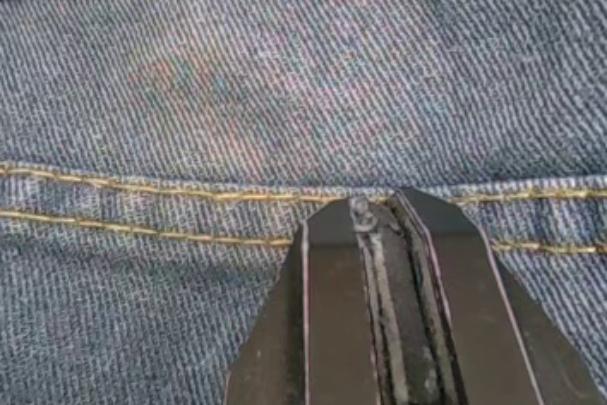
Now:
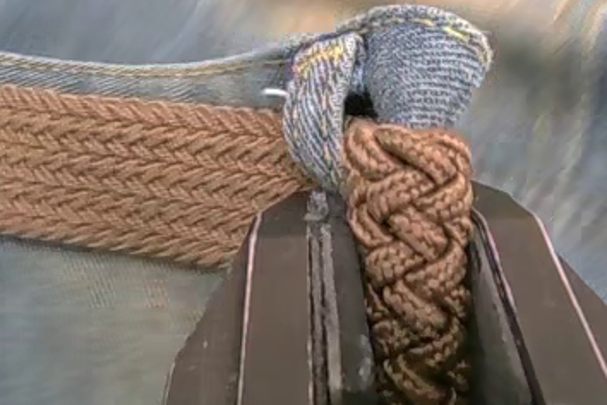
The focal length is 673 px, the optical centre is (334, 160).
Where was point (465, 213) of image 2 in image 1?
moved
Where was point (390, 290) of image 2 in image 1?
moved
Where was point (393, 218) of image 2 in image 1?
moved
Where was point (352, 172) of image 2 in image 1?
moved
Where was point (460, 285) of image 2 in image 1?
moved
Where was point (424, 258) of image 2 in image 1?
moved
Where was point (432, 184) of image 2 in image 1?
moved
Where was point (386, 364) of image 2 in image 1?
on the gripper
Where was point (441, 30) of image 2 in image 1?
out of view
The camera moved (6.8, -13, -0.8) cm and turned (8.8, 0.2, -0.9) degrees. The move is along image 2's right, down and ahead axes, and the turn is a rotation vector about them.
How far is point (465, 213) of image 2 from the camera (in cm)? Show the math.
Same point in image 1: it moved, so can't triangulate
Depth by eye ≈ 7.4 cm
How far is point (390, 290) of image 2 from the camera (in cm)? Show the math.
Same point in image 1: it moved, so can't triangulate
Depth by eye ≈ 7.1 cm
